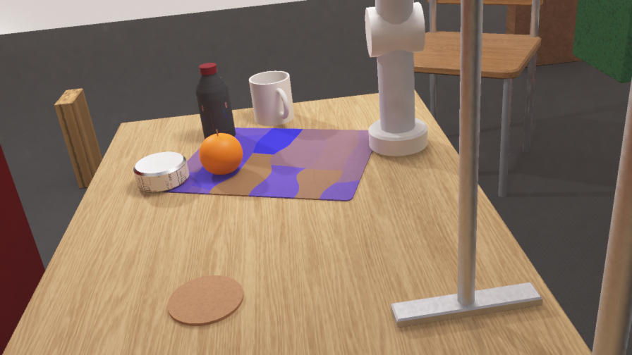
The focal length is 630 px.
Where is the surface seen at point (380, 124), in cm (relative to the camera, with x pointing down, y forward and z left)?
(-8.9, 105.4, -10.8)

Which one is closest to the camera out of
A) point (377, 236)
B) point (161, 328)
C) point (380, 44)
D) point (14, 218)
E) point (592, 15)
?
point (592, 15)

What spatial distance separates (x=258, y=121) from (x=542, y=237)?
45.01 inches

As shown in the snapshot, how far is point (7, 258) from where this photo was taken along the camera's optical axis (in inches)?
50.25

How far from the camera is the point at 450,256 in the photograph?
2.553 ft

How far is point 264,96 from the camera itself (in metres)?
1.179

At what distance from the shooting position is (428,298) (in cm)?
69.2

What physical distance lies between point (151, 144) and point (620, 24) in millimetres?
974

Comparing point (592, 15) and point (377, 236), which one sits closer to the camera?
point (592, 15)

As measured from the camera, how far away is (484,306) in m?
0.673

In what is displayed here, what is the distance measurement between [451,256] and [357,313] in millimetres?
155

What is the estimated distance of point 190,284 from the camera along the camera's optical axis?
0.770m

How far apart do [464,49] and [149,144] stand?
77.4 cm

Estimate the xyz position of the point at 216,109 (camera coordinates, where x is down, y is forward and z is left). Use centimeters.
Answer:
(-12.2, 112.5, 17.7)

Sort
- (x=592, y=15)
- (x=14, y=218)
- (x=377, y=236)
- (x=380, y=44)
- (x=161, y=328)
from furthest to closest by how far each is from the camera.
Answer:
(x=14, y=218)
(x=380, y=44)
(x=377, y=236)
(x=161, y=328)
(x=592, y=15)

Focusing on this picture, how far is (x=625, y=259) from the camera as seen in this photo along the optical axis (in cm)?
34.3

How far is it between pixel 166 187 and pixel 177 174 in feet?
0.085

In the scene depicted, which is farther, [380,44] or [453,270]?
[380,44]

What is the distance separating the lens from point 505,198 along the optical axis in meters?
2.183

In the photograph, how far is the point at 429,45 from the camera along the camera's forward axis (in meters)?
2.305

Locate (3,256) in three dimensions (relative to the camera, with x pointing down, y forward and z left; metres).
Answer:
(0.157, 1.260, 0.626)

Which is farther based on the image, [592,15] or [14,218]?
[14,218]

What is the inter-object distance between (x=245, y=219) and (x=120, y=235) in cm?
17.8
